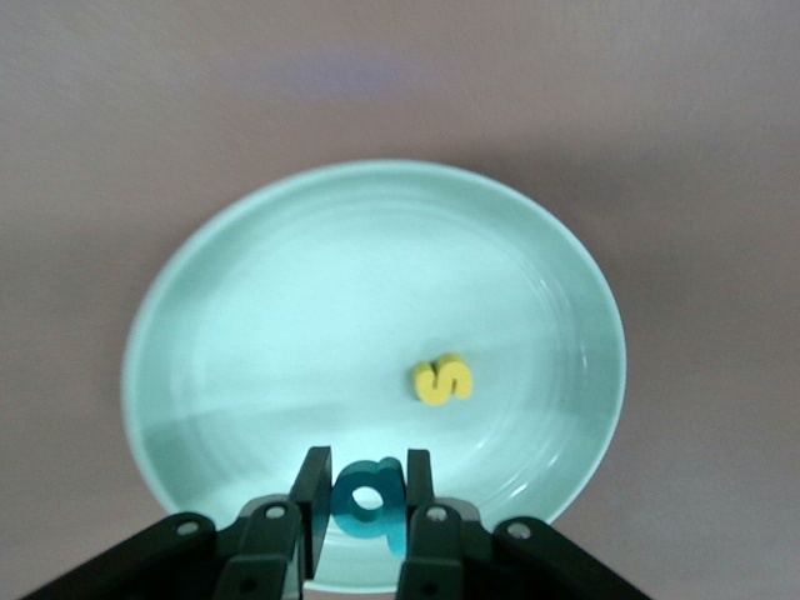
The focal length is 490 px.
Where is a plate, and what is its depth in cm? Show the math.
Pixel: (281, 334)
Opposite edges: (128, 342), (624, 345)
Apparent span = √((624 − 128)² + (345 − 342)²) = 496 px
True span ≈ 18.7 cm
Depth = focal length × true span ÷ apparent span = 490 × 18.7 ÷ 496 = 18.5 cm
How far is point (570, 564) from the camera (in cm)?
9.8
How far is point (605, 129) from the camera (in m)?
0.188
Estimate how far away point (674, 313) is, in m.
0.221
